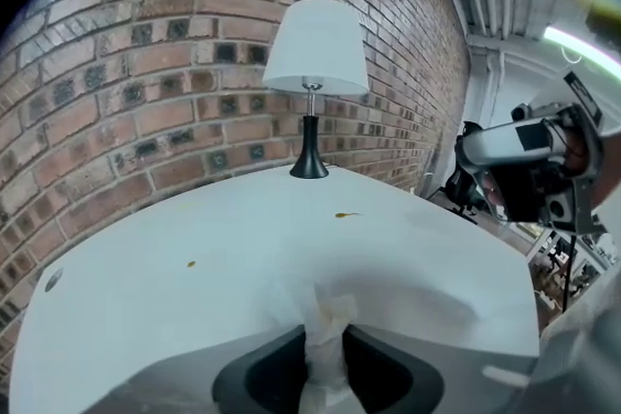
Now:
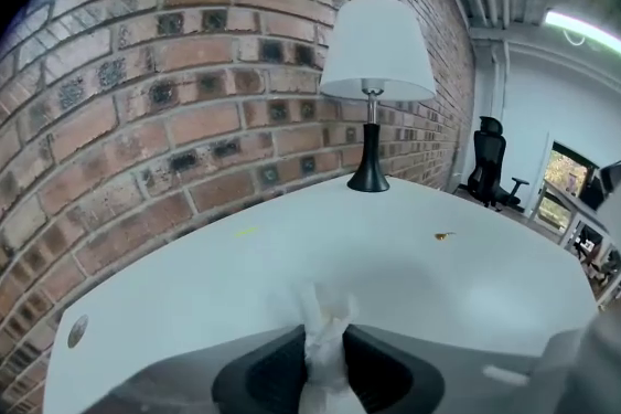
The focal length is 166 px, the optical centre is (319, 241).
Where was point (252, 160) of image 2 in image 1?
[203, 147]
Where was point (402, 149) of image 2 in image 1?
[365, 144]
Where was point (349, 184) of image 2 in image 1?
[291, 171]
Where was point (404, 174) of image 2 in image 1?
[368, 169]
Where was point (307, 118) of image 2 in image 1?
[256, 111]
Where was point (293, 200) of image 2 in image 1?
[235, 183]
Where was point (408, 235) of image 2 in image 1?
[310, 212]
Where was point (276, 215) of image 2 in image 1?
[215, 194]
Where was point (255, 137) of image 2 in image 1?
[206, 127]
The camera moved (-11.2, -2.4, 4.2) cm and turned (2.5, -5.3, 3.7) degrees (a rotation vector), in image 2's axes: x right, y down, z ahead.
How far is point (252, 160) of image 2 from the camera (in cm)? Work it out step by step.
Match in image 1: (203, 147)
Lens distortion: too large to triangulate
Depth ≈ 27.9 cm
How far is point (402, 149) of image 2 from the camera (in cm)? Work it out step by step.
Match in image 1: (365, 144)
Lens distortion: too large to triangulate
Depth ≈ 60.5 cm
